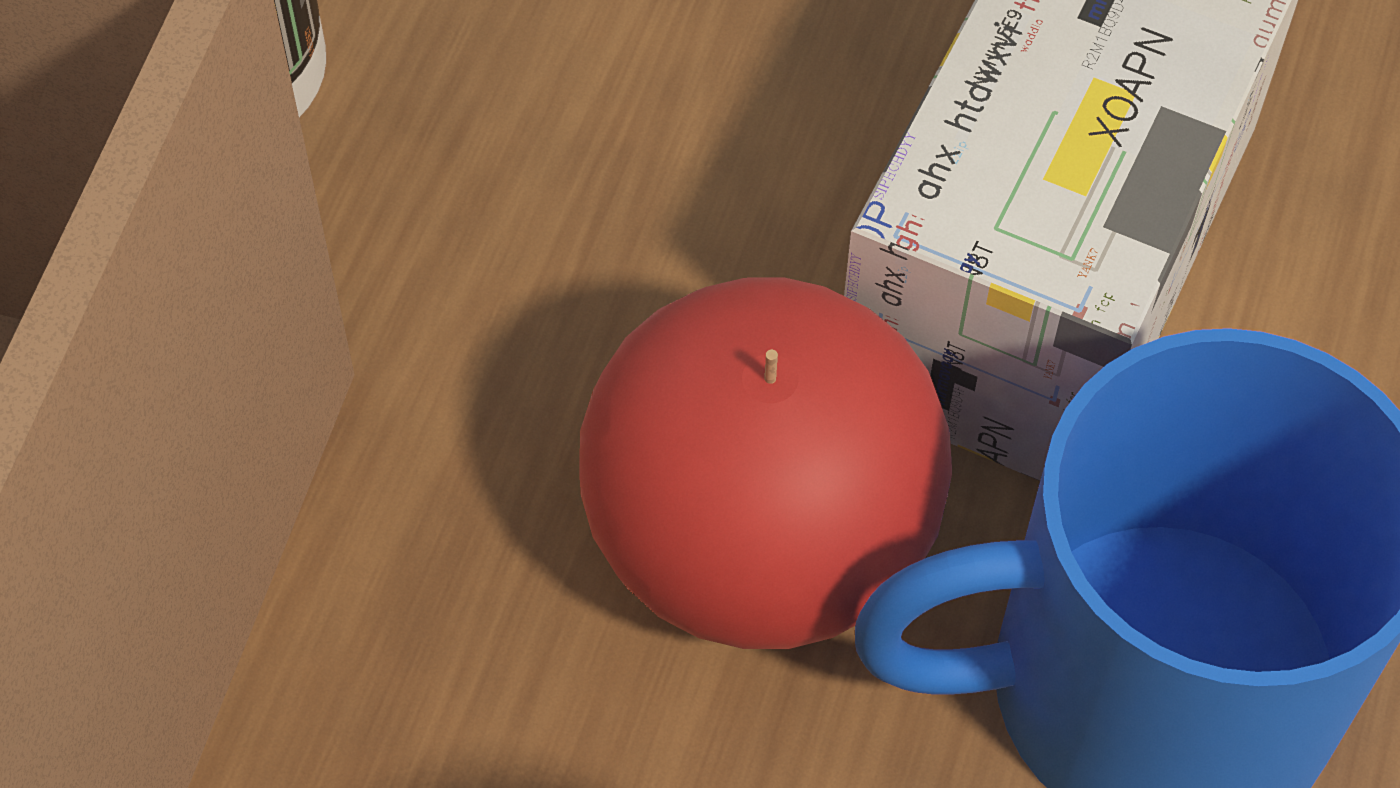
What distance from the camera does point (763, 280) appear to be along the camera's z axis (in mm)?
589

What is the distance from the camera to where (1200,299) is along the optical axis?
26.10 inches

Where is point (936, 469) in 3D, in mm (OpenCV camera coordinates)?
(52, 17, 577)

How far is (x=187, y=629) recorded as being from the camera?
567 mm

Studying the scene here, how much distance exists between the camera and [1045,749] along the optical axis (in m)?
0.586

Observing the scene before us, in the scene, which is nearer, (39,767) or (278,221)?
(39,767)

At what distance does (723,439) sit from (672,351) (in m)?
0.026

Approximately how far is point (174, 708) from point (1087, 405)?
0.207 meters

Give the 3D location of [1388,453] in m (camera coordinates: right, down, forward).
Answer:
(0.143, 0.012, 0.548)

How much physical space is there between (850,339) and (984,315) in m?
0.034

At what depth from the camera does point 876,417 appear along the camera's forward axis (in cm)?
56.4

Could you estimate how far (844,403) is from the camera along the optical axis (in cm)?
56.2

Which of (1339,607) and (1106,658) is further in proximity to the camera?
(1339,607)

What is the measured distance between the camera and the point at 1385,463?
1.809 feet

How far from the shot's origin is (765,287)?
0.582 meters

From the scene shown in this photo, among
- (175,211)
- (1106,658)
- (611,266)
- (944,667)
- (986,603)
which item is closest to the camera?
(175,211)
